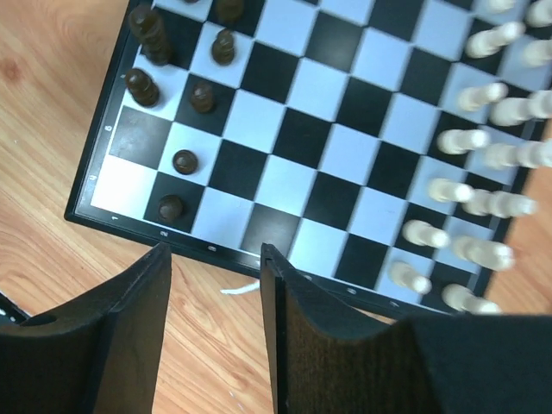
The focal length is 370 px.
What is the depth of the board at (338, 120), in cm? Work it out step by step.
Actual span: about 27.9 cm
Opposite edges: (114, 54), (526, 176)
Span in pixels = sqrt((526 - 114)^2 + (176 - 54)^2) = 430 px
Distance = focal length * actual span / span in pixels = 370 * 27.9 / 430 = 24.0 cm
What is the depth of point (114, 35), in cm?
23.7
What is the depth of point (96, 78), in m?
0.238
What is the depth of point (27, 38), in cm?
23.3
